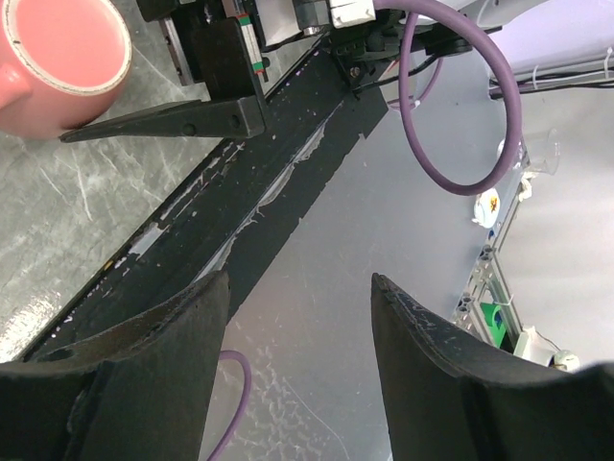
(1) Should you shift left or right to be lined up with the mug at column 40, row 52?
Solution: Left.
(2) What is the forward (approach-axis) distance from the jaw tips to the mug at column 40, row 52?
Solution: 112 millimetres.
